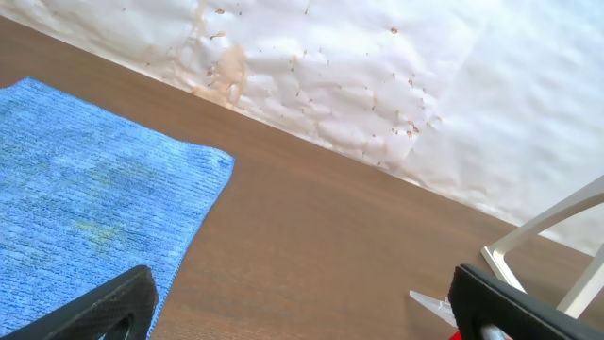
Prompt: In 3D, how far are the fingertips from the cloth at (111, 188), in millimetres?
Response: 287 millimetres

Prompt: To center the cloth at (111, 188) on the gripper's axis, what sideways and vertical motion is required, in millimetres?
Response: left: 201 millimetres, down: 81 millimetres

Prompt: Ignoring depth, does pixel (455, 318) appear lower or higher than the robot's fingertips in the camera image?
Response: lower

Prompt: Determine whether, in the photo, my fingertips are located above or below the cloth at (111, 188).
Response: below

